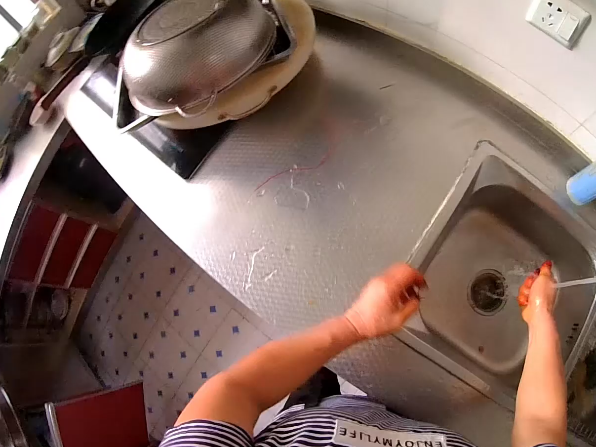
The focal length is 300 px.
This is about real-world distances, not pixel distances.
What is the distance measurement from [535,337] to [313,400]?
17.50 inches

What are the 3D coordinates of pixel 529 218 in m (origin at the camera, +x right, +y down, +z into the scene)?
(0.495, -0.017, 0.516)

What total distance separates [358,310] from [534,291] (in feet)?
1.074

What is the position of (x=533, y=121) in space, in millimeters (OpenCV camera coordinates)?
(465, -217, 451)

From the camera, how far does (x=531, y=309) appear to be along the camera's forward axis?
39.0cm

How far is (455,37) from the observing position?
449 millimetres

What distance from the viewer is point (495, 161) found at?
47.1 centimetres

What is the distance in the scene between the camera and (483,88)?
19.07 inches

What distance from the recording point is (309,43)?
0.524m

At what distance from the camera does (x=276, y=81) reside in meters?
0.513

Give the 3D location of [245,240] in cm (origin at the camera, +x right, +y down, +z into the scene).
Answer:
(-9.3, 2.9, 53.6)

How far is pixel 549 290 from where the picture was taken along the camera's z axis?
1.221ft

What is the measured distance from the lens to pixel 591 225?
1.296 ft

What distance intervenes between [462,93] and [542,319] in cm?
46.4

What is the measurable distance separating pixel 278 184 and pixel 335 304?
0.235m

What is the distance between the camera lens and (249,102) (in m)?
0.509

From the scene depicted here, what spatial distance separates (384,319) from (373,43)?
630mm
